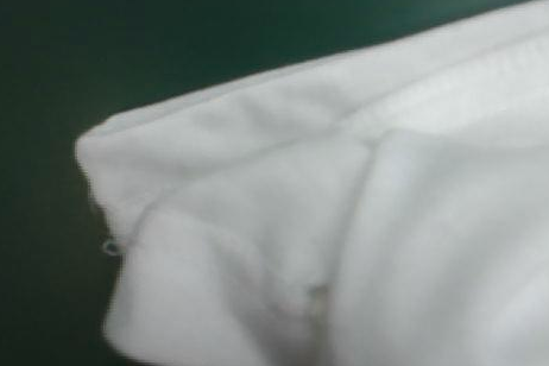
Q: In the tool frame, what's the up/down move from the current aim to the cloth at (487, 229)? Report lengths in m. Use a full sentence.
A: In the tool frame, the up-or-down offset from the tool line to the cloth at (487, 229) is 0.025 m up.
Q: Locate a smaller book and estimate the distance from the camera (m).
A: I can't find the smaller book in this picture.
